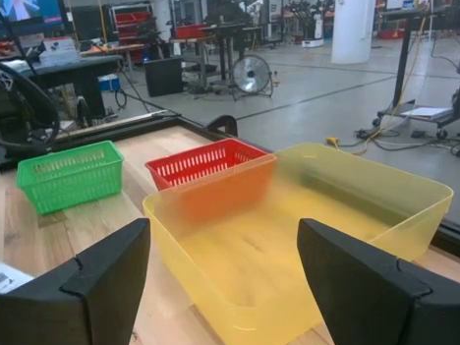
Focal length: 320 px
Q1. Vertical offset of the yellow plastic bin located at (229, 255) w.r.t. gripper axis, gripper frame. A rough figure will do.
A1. Roughly 0.15 m down.

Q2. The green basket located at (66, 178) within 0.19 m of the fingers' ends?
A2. no

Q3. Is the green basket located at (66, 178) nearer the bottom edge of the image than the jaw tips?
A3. No.

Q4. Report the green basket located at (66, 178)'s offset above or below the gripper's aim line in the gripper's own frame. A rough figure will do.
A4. You'd move 0.11 m down.

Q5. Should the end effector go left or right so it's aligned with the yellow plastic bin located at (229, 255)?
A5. From what I can see, right.

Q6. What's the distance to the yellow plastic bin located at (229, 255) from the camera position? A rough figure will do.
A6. I'd say 0.35 m.

